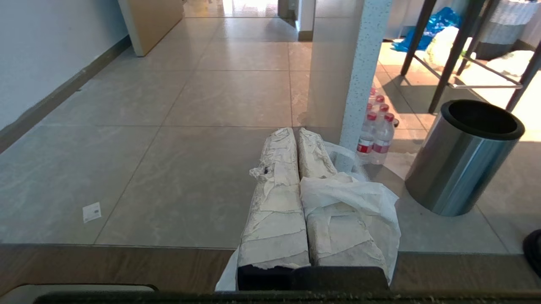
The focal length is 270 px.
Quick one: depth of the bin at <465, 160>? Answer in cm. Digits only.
76.6

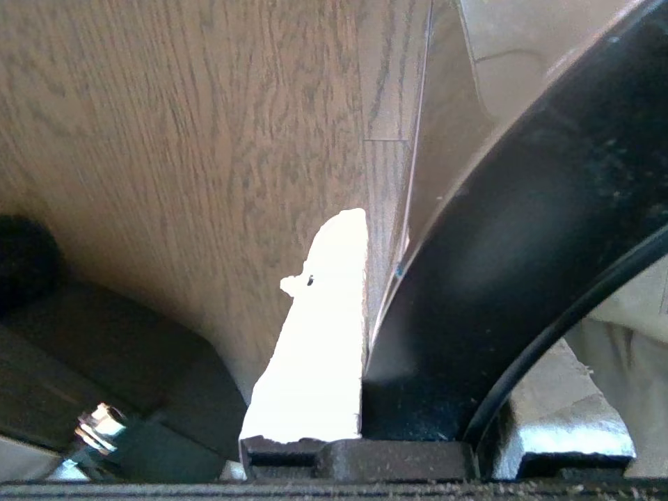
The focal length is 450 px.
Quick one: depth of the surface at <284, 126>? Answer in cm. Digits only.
42.9

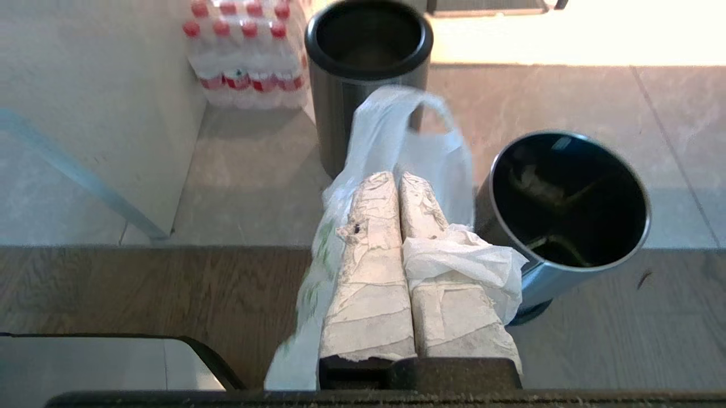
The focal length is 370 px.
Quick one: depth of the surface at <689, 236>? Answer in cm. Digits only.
76.1

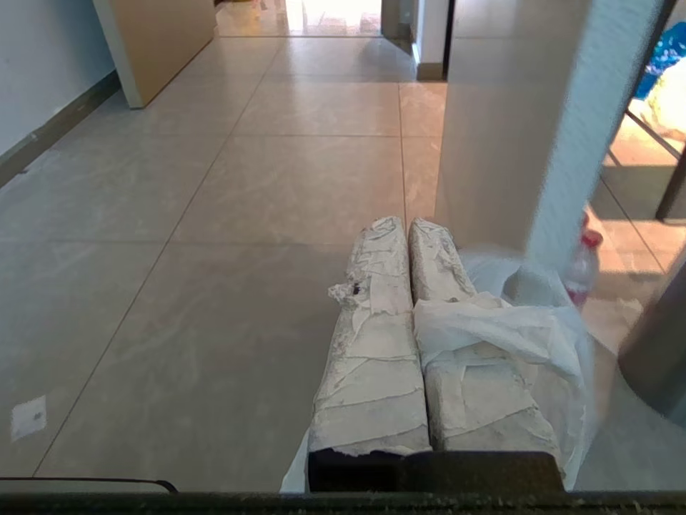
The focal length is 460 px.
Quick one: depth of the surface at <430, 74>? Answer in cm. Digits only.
205.2

